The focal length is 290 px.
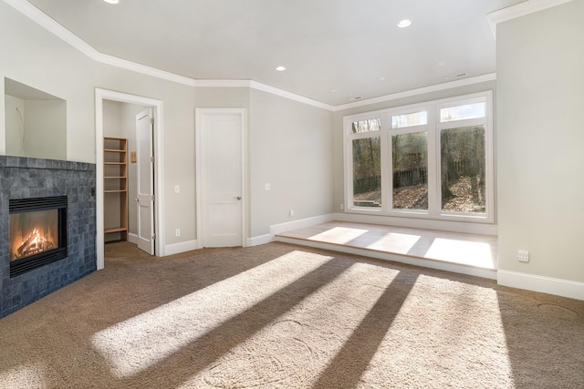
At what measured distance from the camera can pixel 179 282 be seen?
3.46 m

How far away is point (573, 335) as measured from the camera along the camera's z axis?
86.0 inches

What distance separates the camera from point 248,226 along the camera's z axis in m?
5.27

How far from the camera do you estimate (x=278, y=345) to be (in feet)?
6.95

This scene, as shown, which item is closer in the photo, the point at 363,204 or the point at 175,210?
the point at 175,210

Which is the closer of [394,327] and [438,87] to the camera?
[394,327]

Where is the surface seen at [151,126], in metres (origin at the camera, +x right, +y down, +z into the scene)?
(-2.28, -1.11, 4.70)

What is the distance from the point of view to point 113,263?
429cm

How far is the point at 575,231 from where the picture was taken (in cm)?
281

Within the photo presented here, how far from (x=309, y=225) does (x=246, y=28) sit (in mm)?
4227

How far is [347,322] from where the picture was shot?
8.06ft

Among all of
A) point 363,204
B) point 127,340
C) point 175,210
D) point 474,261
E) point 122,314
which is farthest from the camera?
point 363,204

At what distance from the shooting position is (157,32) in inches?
135

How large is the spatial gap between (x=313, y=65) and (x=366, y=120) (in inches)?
107

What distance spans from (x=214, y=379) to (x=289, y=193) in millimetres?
4487

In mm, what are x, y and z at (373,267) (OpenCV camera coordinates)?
(1115, 997, 3945)

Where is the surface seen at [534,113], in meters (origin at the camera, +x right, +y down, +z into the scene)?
(2.50, -0.84, 2.98)

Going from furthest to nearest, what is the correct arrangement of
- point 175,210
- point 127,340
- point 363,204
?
point 363,204 > point 175,210 > point 127,340

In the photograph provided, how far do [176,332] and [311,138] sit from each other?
5.14 meters

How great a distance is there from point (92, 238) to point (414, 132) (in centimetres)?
607

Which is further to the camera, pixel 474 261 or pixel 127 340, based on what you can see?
pixel 474 261

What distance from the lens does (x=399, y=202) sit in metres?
6.47

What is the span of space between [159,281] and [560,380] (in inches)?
146
